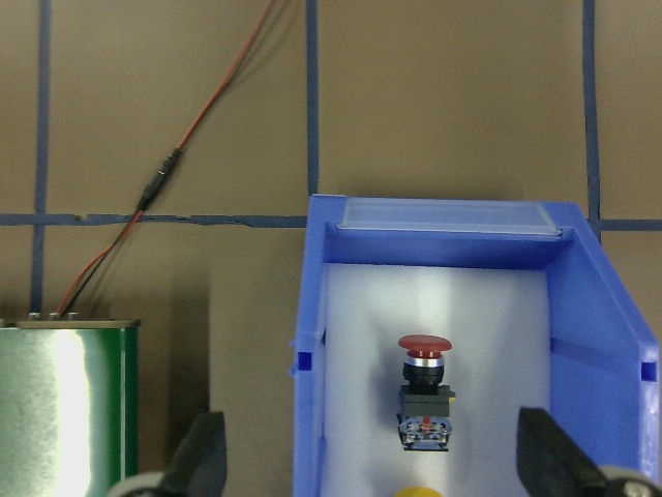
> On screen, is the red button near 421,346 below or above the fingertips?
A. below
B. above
B
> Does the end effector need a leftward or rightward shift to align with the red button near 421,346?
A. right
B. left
A
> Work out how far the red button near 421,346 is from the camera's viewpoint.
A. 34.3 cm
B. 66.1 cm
A
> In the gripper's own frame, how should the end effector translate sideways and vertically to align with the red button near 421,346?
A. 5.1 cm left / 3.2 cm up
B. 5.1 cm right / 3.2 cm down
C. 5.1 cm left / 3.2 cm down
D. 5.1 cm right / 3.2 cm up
B
